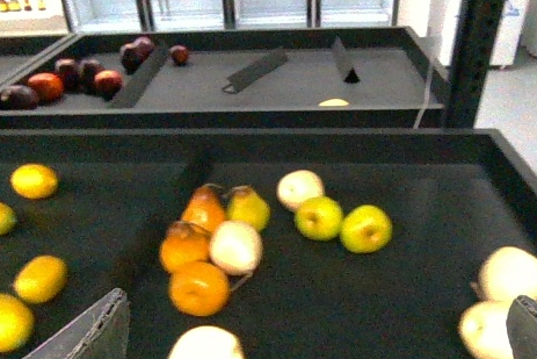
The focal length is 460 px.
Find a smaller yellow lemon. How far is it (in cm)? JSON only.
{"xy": [33, 181], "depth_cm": 85.9}
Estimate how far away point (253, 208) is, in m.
0.754
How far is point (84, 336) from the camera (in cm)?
8.0
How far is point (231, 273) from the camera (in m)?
0.671
